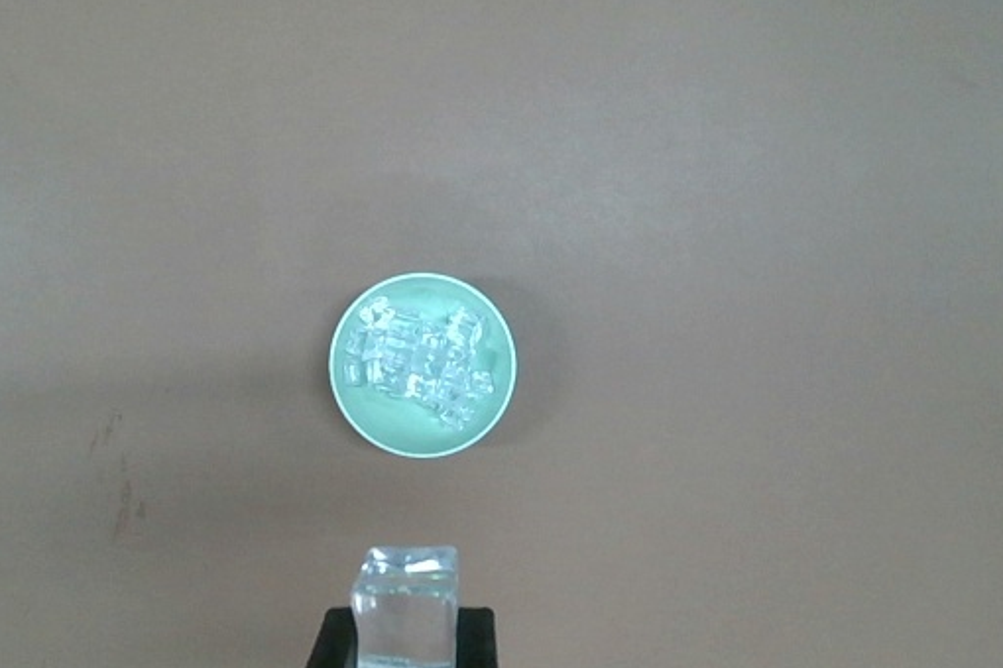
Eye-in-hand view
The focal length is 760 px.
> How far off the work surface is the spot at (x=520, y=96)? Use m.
Its height is 0.00 m.
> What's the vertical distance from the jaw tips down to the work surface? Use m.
The drop is 0.44 m.
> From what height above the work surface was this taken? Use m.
The camera is at 0.59 m.
